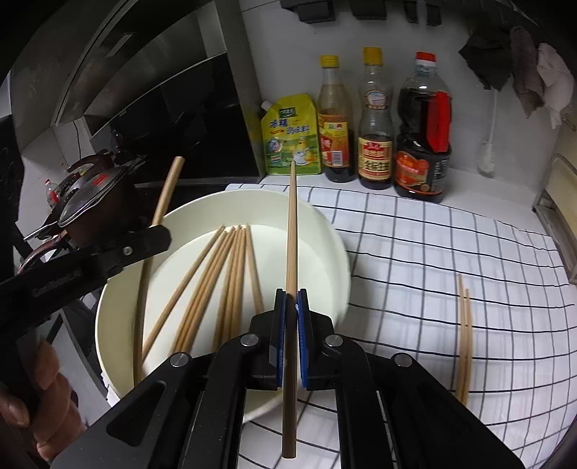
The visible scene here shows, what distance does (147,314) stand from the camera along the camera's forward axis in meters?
0.23

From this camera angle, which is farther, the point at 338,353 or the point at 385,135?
the point at 385,135

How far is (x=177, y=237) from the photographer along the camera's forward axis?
30.6 centimetres

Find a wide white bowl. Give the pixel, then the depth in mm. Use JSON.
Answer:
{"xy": [119, 288], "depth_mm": 225}

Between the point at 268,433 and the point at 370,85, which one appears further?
the point at 370,85

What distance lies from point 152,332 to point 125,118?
0.66 meters

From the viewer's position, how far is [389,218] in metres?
0.31

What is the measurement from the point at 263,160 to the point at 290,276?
39.6 cm

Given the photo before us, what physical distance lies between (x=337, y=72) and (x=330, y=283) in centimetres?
32.8

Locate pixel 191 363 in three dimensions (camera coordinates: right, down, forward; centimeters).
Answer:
(-3.3, 3.9, 6.2)

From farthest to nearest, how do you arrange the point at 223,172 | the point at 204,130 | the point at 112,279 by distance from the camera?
the point at 223,172, the point at 204,130, the point at 112,279

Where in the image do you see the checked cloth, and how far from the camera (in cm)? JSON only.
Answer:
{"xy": [450, 252], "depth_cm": 25.0}

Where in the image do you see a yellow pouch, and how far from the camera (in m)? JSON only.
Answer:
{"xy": [292, 137], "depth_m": 0.423}

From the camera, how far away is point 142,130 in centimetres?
48.1

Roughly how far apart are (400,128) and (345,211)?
0.17 metres

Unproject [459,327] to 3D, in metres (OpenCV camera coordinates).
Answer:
(0.189, 0.090, 0.181)

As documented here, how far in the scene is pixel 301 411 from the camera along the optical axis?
0.531ft

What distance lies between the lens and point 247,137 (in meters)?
0.40

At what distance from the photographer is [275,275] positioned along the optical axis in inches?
9.88

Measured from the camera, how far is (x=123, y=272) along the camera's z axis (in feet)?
0.78
